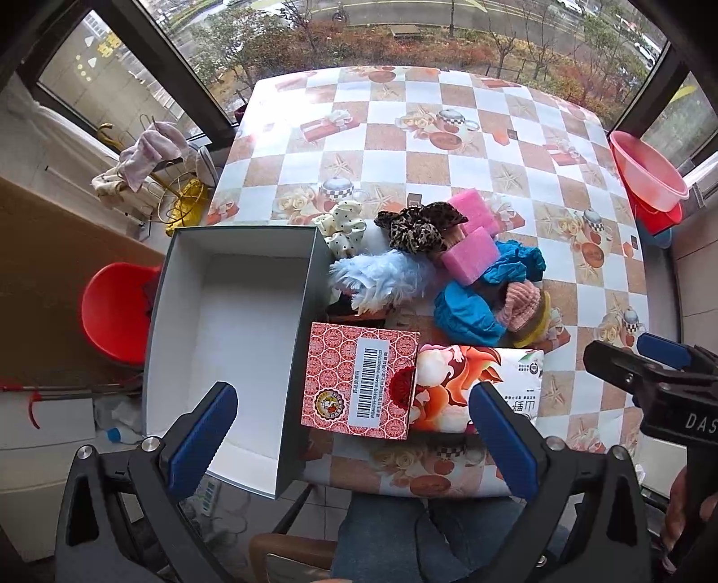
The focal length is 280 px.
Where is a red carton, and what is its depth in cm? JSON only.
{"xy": [359, 381], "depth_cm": 18.2}
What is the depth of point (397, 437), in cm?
17.3
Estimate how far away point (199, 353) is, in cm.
36.1
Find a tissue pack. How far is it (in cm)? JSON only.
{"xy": [447, 386], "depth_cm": 25.0}
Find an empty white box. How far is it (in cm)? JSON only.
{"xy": [225, 323], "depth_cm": 36.1}
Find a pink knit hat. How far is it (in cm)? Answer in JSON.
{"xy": [523, 305], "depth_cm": 26.8}
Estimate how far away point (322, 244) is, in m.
0.28
